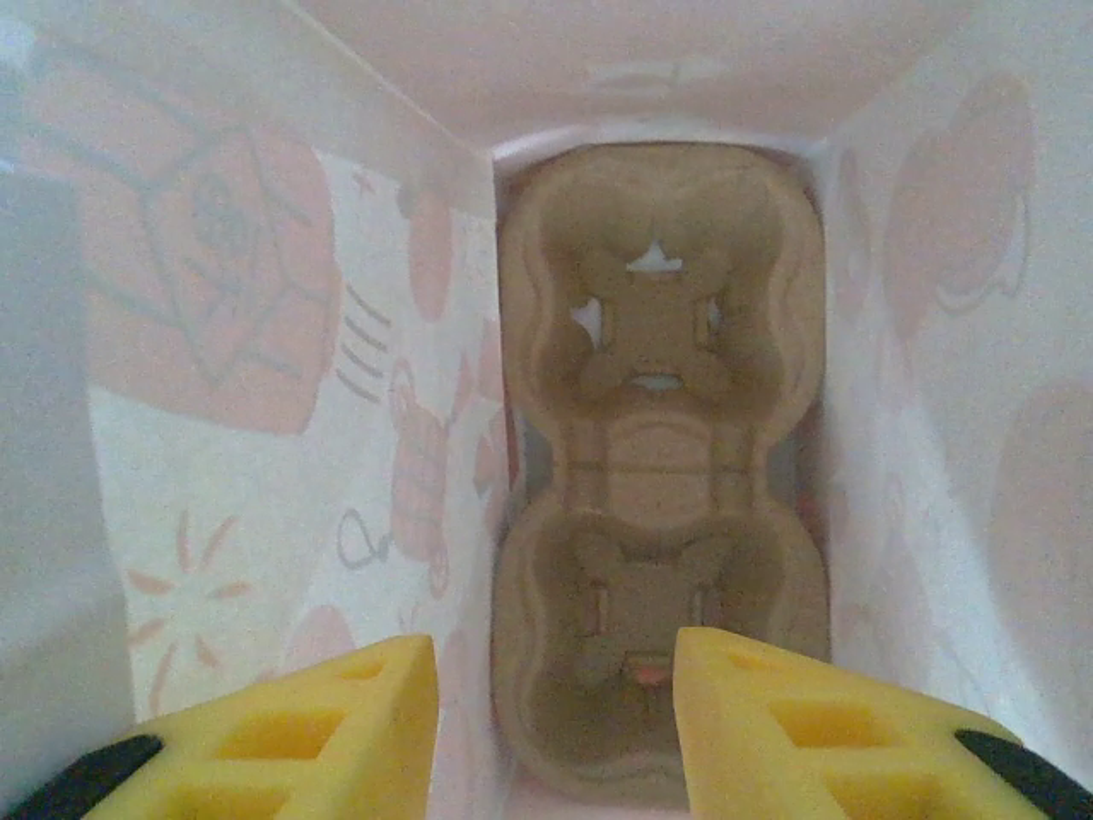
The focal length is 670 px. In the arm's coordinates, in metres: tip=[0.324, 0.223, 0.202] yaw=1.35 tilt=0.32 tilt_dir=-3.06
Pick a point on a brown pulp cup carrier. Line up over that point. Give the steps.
Brown pulp cup carrier: pixel (658, 515)
Where the gripper would land: (590, 471)
Error right in the picture ≈ 0.022 m
Error up in the picture ≈ -0.014 m
Picture right, in the arm's axes = (cos(yaw), sin(yaw)) = (cos(1.35), sin(1.35)) = (0.219, 0.976)
Picture up, in the arm's axes = (-sin(yaw), cos(yaw)) = (-0.976, 0.219)
Move = error right × picture right + error up × picture up = 0.022 × (0.219, 0.976) + (-0.014) × (-0.976, 0.219) = (0.018, 0.018) m
Goal = tip + move = (0.324, 0.223) + (0.018, 0.018) = (0.342, 0.241) m
Length of the move = √(0.018² + 0.018²) = 0.025 m
Lined up before moving (within 0.02 m)? 0.025 ≥ 0.02, so no
